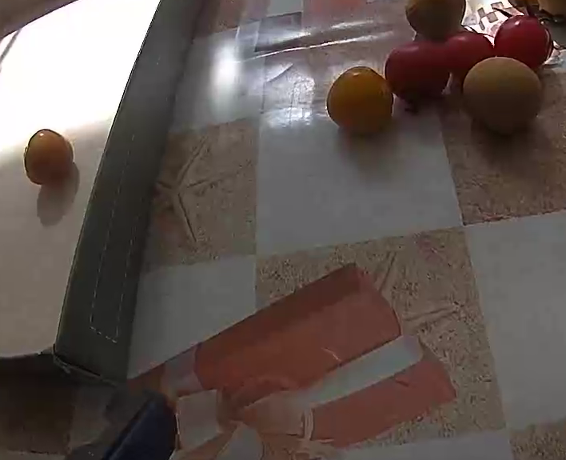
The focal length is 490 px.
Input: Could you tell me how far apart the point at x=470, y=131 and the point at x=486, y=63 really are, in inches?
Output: around 1.0 in
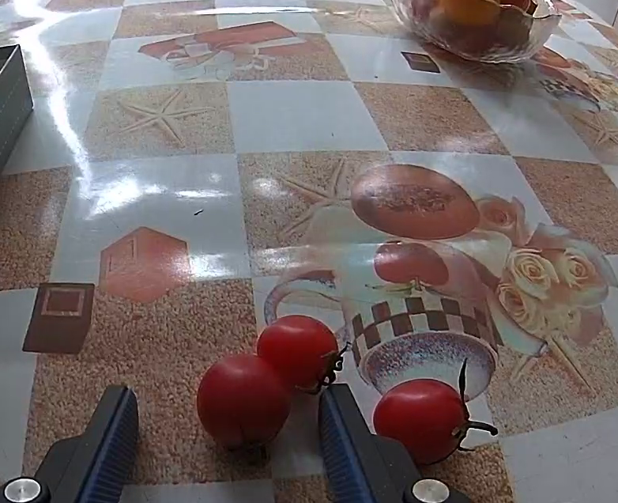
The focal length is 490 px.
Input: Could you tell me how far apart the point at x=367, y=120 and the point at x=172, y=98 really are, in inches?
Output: around 3.7 in
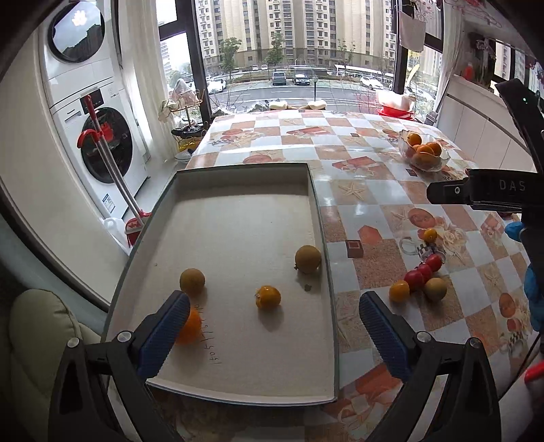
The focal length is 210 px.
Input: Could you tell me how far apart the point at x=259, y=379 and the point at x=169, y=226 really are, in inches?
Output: around 8.9 in
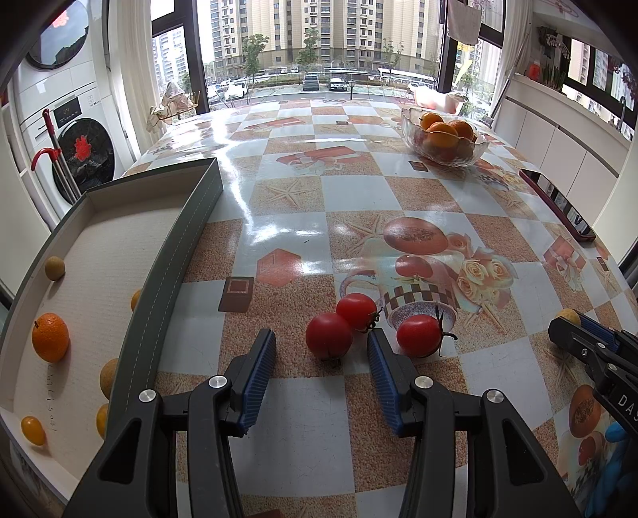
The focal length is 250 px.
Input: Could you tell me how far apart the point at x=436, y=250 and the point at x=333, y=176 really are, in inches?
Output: around 5.0 in
